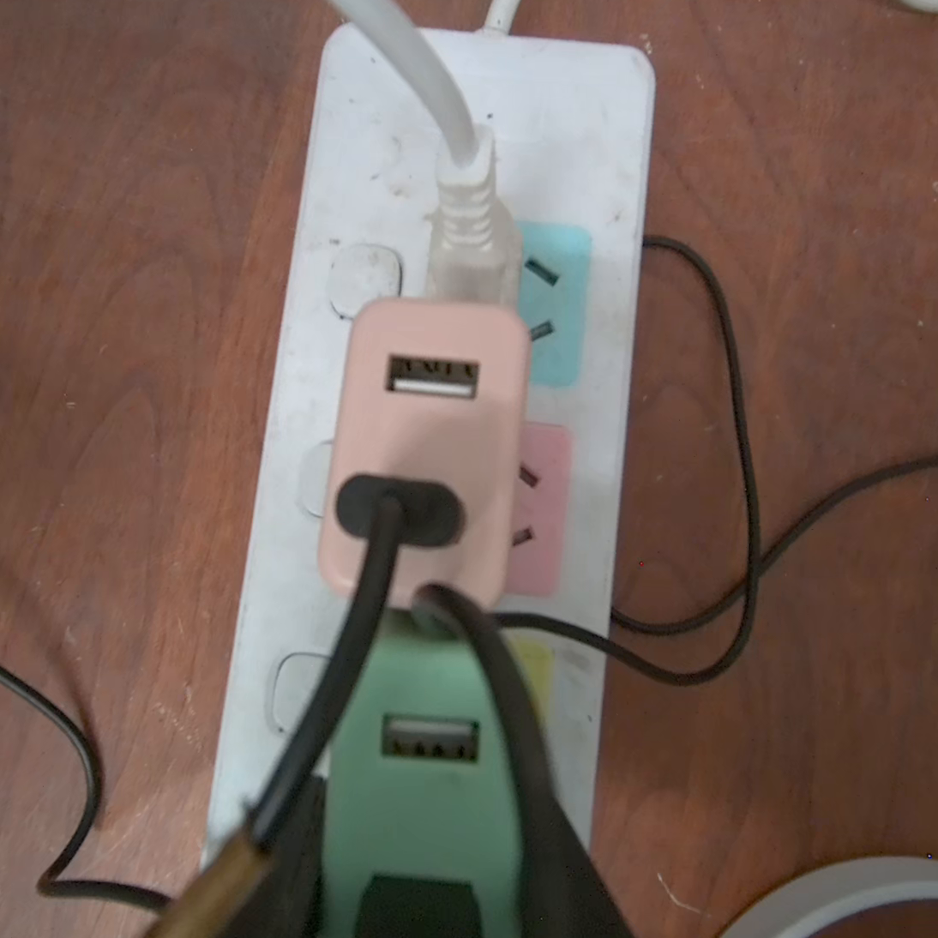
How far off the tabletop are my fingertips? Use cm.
5.1 centimetres
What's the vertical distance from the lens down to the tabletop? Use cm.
15.1 centimetres
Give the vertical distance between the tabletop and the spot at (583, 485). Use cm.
3.2 centimetres
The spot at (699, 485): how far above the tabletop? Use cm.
0.0 centimetres
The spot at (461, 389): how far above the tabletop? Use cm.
7.5 centimetres
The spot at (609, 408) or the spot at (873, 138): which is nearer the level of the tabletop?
the spot at (873, 138)
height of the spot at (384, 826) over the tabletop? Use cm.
7.6 centimetres
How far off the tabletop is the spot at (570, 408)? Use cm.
3.1 centimetres
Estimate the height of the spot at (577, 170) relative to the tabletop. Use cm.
3.1 centimetres
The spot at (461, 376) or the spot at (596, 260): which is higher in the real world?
the spot at (461, 376)
